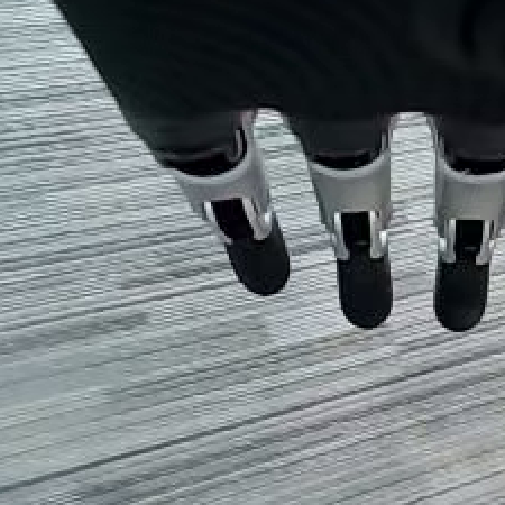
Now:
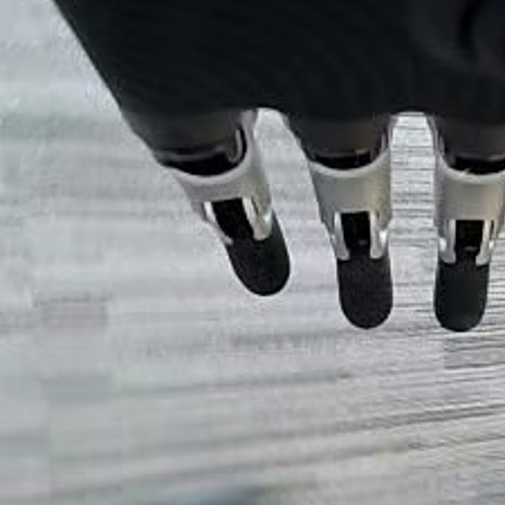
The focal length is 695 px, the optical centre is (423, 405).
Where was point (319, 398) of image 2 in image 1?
out of view
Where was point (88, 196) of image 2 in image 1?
hidden
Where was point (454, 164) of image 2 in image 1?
on the gripper
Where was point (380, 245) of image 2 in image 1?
on the gripper
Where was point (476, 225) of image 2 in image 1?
on the gripper
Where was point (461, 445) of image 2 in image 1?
out of view
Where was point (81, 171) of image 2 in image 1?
hidden
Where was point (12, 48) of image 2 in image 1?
out of view
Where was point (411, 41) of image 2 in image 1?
on the gripper
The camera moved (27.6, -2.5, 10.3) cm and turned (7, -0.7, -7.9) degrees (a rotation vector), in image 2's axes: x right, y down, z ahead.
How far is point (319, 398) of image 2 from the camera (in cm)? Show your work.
Same point in image 1: out of view, so can't triangulate
Depth: about 60.4 cm
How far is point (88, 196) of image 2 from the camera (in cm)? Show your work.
Same point in image 1: hidden, so can't triangulate
Depth: about 58.4 cm
